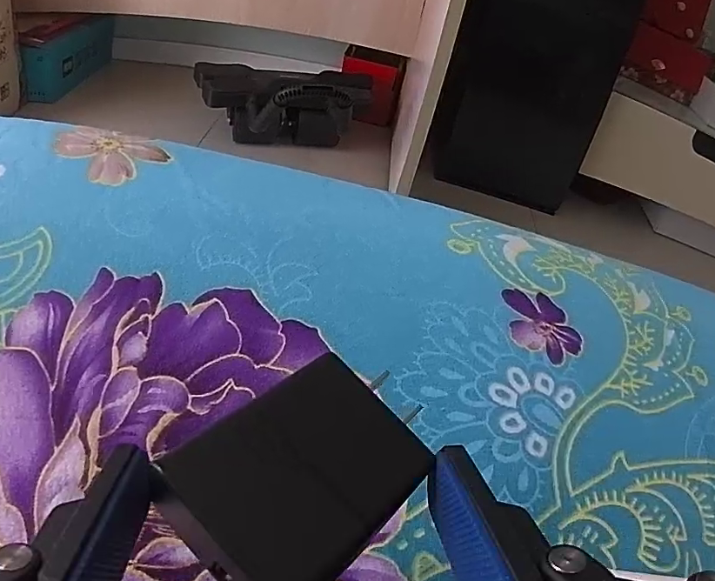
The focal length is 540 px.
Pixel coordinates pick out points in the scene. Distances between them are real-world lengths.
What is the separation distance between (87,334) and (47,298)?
2.9 centimetres

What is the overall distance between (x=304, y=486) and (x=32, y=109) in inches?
54.70

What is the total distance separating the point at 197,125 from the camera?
1.168m

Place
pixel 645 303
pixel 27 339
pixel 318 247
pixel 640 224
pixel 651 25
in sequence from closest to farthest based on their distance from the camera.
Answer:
pixel 27 339
pixel 318 247
pixel 645 303
pixel 651 25
pixel 640 224

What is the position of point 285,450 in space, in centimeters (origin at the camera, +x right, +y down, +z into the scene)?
(-1.4, 3.2, 10.2)

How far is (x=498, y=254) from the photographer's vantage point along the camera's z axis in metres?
0.287

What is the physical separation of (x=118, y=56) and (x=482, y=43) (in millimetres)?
1070

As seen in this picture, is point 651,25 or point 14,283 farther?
point 651,25

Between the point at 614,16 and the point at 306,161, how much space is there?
2.417 feet

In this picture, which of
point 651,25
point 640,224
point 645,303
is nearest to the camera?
point 645,303

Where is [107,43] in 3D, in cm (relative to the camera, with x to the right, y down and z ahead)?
(-71.4, -74.4, 133.3)

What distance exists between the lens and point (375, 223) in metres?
0.288

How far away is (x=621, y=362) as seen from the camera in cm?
25.1

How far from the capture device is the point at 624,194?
1387 mm

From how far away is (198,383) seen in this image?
0.195 meters

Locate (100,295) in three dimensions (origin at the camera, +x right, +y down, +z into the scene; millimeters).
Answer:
(-111, 2, 213)

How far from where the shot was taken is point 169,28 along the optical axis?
133.8 cm

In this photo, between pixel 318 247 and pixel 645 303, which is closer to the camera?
pixel 318 247

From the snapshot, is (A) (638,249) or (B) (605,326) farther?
(A) (638,249)

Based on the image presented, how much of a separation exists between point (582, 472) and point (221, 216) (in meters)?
0.212

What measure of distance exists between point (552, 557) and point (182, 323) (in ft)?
0.575

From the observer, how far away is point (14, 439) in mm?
155

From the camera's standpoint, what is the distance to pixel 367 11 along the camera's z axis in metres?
1.143
